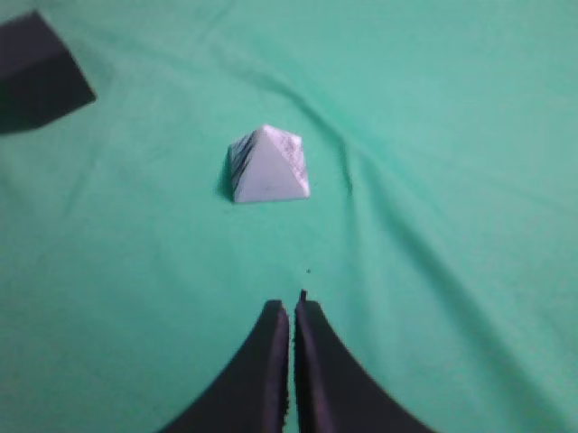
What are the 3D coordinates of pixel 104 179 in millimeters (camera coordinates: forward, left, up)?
(350, 147, 16)

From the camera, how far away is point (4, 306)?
0.981ft

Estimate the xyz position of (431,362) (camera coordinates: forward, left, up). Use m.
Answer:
(0.285, -0.089, -0.104)

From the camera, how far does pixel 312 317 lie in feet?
0.340

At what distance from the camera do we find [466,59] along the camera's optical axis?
42.4cm

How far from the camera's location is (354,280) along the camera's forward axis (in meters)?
0.313

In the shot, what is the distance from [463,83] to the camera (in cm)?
40.8

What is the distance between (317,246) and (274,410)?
256 millimetres

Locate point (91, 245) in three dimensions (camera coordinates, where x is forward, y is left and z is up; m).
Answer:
(0.322, 0.144, -0.033)

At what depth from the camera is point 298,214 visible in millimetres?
339

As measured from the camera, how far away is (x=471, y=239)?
0.329 metres

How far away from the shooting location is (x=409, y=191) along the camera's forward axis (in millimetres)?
350

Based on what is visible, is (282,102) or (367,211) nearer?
(367,211)

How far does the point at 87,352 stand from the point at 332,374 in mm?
258

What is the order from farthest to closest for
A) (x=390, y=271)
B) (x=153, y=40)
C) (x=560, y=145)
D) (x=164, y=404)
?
1. (x=153, y=40)
2. (x=560, y=145)
3. (x=390, y=271)
4. (x=164, y=404)

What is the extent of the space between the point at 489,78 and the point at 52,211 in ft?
1.274

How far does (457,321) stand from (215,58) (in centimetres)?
31.0

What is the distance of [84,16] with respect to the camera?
45.2cm

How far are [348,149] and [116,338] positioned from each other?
224 millimetres

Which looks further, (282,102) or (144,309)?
(282,102)

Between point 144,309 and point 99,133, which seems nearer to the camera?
point 144,309

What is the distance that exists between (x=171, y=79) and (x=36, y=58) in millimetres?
110

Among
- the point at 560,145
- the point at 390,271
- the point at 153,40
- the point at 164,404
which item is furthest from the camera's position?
the point at 153,40
